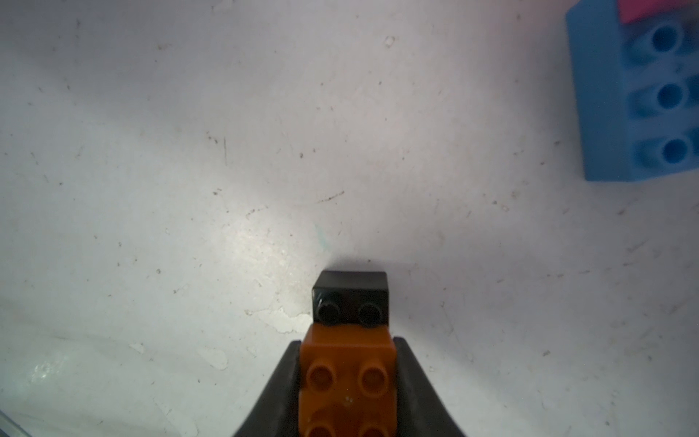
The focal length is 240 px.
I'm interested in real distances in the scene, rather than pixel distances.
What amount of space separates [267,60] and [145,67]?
0.062m

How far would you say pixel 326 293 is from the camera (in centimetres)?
9.8

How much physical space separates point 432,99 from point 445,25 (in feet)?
0.092

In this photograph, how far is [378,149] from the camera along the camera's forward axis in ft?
0.366

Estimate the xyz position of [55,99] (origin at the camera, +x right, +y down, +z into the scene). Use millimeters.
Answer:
(-148, -54, 125)

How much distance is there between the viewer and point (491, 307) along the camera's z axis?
116mm

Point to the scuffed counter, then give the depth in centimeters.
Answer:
(189, 151), 12.1 centimeters

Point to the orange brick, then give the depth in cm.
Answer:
(347, 382), 7.9 cm

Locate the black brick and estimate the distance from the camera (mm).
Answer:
(352, 299), 97 mm

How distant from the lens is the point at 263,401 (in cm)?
6.6

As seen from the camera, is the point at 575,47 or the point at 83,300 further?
the point at 83,300

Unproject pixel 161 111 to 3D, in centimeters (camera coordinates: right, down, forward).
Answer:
(-9.0, -4.7, 12.0)

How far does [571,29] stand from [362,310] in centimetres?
13.1

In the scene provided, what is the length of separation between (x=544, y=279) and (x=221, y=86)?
0.561ft

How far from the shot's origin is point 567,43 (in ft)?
0.325

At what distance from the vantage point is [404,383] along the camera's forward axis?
0.071 meters

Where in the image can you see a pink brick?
(658, 9)

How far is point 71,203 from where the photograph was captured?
131mm

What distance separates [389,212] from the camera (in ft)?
0.377

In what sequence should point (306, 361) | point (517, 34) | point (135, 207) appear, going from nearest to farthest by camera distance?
point (306, 361) < point (517, 34) < point (135, 207)

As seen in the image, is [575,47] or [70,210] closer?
[575,47]
